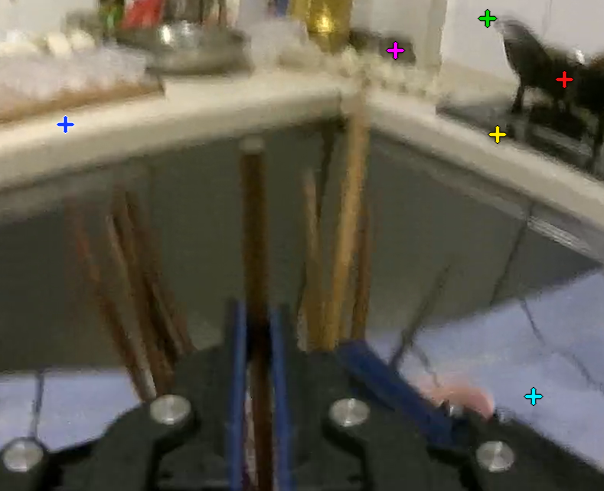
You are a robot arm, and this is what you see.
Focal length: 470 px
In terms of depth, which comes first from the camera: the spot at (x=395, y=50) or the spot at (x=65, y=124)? the spot at (x=65, y=124)
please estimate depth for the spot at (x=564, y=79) ~67.1 cm
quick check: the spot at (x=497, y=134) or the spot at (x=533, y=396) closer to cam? the spot at (x=533, y=396)
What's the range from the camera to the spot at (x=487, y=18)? ~104.3 cm
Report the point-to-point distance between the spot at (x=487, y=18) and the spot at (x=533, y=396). ~100.1 cm
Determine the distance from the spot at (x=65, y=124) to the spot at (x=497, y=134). ~62.5 cm
